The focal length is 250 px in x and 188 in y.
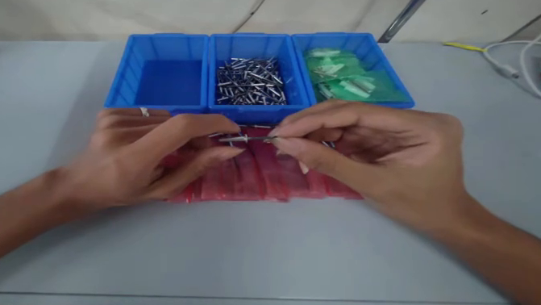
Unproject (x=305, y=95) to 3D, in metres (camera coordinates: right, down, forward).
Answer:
(0.035, -0.075, 0.256)

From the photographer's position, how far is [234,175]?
23.5cm

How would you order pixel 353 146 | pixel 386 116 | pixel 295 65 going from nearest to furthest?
pixel 386 116 < pixel 353 146 < pixel 295 65

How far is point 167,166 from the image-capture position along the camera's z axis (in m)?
0.16

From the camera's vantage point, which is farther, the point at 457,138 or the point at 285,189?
the point at 285,189

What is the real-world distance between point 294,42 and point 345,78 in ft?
0.28

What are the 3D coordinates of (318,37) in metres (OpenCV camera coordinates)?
(0.061, -0.189, 0.312)

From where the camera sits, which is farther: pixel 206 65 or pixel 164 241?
pixel 206 65

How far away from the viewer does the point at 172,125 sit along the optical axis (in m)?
0.12

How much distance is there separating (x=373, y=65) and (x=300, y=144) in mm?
221

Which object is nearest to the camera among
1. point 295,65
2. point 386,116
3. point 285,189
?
point 386,116

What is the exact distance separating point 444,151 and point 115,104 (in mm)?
253

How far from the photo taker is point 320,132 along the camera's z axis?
197 mm

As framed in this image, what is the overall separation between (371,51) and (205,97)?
216 mm

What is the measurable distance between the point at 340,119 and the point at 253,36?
0.723 feet

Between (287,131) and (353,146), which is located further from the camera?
(353,146)

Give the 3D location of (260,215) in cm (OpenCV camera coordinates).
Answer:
(-1.0, 6.8, 22.8)

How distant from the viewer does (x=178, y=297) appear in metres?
0.22

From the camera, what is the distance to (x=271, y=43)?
30.4cm

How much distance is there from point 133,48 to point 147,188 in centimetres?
23.1

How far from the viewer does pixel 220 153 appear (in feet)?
0.52

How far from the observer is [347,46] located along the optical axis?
1.067ft

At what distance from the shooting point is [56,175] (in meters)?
0.17
